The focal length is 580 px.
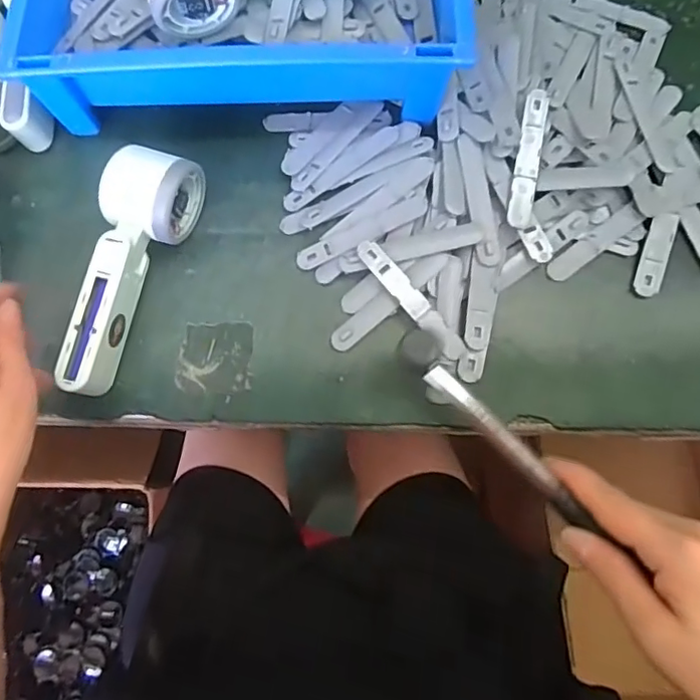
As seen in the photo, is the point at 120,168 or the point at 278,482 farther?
the point at 278,482

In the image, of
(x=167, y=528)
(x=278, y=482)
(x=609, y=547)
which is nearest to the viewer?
(x=609, y=547)

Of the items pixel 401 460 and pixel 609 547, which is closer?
pixel 609 547

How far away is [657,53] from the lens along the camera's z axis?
430 mm

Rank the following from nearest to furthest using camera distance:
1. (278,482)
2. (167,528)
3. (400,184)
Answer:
(400,184)
(167,528)
(278,482)

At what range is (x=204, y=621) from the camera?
0.437 meters

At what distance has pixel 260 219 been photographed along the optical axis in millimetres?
407

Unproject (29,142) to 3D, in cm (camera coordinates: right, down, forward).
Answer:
(-24.5, -15.8, 39.9)

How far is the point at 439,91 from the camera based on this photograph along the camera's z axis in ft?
1.233

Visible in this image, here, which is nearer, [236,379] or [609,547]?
[609,547]

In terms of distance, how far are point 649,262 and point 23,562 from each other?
3.170 feet

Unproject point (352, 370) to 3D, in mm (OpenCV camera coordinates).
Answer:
(-1, 11, 388)

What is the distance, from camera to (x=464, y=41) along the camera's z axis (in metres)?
0.340

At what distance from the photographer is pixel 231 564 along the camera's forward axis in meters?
0.482

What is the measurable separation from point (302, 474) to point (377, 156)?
815 mm

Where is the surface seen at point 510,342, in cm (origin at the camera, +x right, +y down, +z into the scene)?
(10.3, -0.8, 39.8)

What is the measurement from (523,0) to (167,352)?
0.383 meters

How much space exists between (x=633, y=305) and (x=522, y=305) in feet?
0.227

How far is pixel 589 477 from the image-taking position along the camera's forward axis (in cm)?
33.0

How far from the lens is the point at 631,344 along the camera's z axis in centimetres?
39.6

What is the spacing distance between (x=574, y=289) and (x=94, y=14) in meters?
0.385

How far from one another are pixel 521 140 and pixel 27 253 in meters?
0.367

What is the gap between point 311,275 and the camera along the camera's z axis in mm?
398
